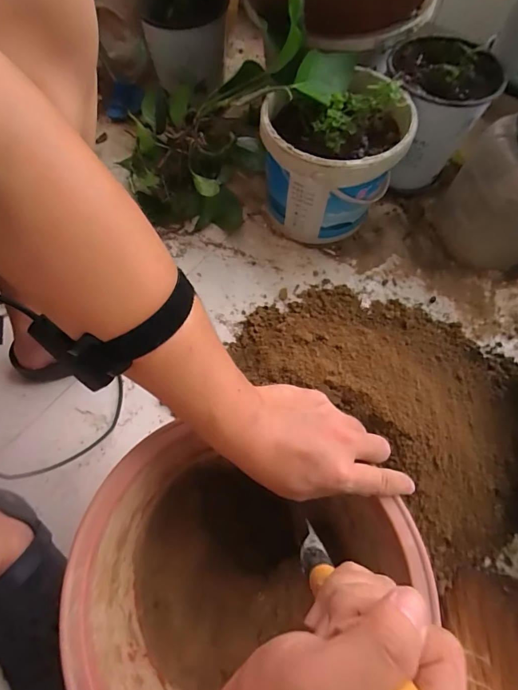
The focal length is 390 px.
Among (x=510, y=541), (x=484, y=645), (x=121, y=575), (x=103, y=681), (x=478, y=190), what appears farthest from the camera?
(x=478, y=190)

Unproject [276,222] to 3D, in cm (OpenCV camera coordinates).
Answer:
(2.7, -21.2, 65.8)

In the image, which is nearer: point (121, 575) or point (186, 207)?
point (121, 575)

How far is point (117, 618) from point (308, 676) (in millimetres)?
252

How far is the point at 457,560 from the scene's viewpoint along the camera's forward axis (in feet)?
1.545

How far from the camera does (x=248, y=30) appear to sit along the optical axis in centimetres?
83.9

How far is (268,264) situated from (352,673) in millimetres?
547

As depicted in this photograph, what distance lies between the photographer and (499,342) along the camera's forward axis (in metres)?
0.599

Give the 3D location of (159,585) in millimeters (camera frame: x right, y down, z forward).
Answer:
(-107, 248, 415)

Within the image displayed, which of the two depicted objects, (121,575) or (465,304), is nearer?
(121,575)

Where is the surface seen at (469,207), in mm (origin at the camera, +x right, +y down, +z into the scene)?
(334, -224, 649)

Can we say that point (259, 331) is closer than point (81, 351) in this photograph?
No

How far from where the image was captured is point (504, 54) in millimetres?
602

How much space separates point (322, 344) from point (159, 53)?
1.961 ft

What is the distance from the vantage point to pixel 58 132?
172 millimetres

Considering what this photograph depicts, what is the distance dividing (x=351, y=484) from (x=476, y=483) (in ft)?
0.808

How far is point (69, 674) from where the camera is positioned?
0.901 feet

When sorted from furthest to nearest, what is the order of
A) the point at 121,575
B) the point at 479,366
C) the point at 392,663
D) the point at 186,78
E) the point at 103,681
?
the point at 186,78 > the point at 479,366 > the point at 121,575 > the point at 103,681 > the point at 392,663

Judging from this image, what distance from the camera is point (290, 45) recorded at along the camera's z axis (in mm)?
479

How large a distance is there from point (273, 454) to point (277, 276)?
382mm

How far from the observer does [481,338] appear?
0.602m

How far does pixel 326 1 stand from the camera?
0.502m

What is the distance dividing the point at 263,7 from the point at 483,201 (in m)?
0.446
